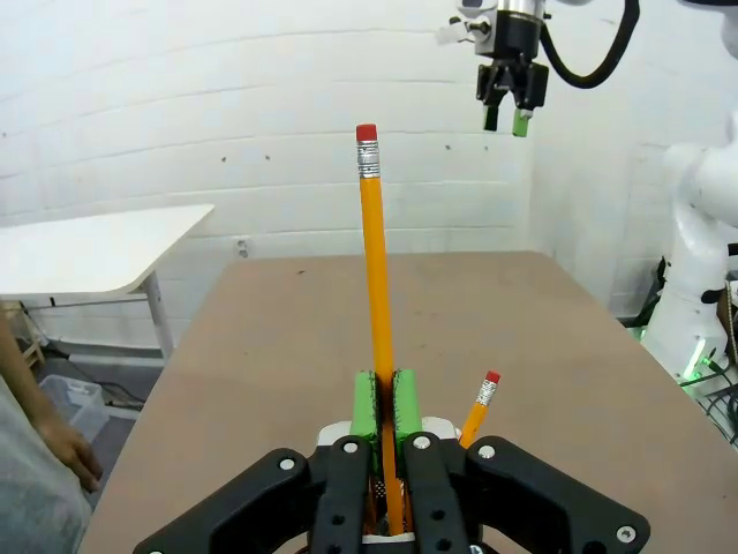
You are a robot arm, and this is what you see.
Distance of the spot at (141, 128) from the lens? [m] Roughly is fine.
1.44 m
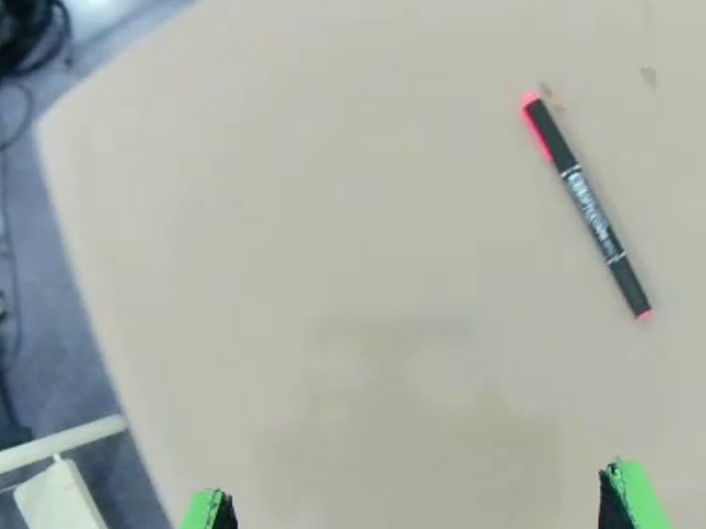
Distance of the spot at (385, 43) from the lens? [m] Roughly is fine.
0.38 m
